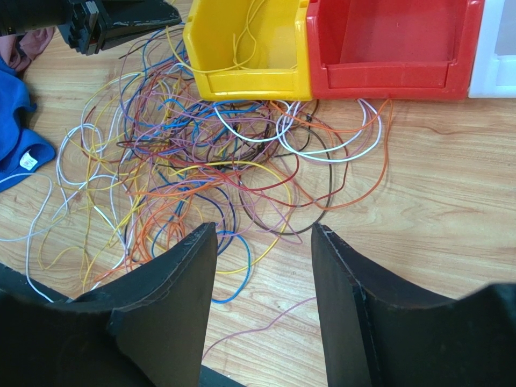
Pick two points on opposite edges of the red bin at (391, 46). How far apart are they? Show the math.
Actual size ≈ 12.0 cm
Edges: (308, 49), (475, 49)
Apparent size = 475 − 308 = 167 px
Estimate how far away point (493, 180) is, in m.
0.262
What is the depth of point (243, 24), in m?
0.398
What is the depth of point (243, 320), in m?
0.312
